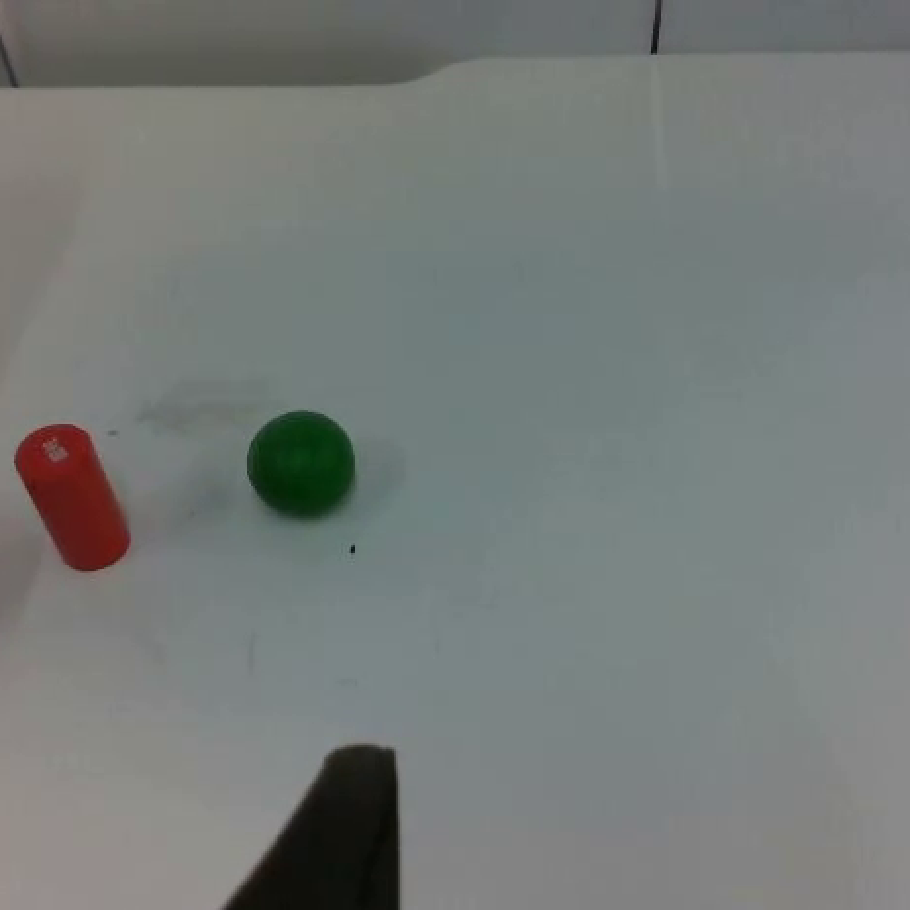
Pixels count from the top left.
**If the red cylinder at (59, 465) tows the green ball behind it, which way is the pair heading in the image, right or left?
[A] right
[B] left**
[B] left

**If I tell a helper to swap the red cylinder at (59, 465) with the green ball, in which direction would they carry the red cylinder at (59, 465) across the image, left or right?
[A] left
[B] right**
[B] right

